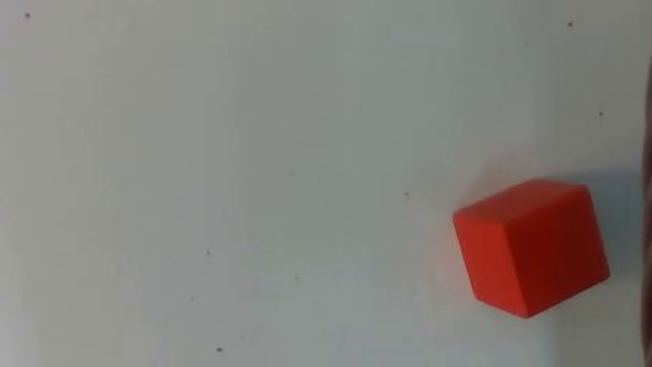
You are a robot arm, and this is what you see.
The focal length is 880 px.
What does the small red block at column 531, row 243 measure across? Tell me briefly.
Answer: Around 3.9 centimetres, I'd say.
